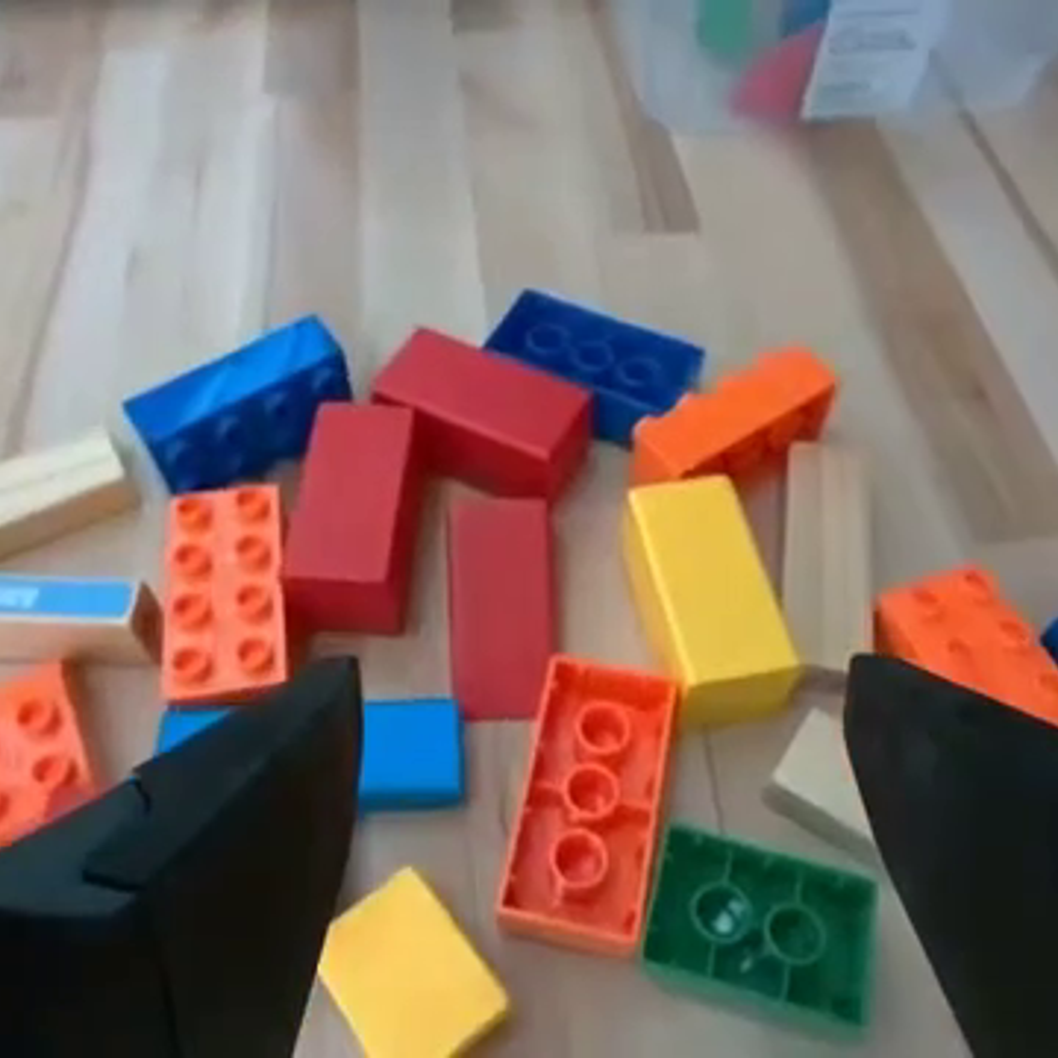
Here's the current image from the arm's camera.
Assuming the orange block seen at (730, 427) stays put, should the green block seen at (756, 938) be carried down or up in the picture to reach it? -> up
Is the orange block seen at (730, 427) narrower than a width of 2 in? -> yes
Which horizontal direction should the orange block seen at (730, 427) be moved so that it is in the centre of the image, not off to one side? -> left
